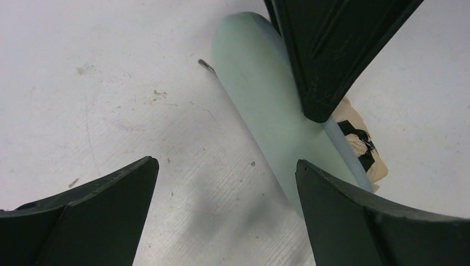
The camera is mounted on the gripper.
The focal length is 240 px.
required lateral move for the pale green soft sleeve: right
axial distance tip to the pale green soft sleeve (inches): 2.6
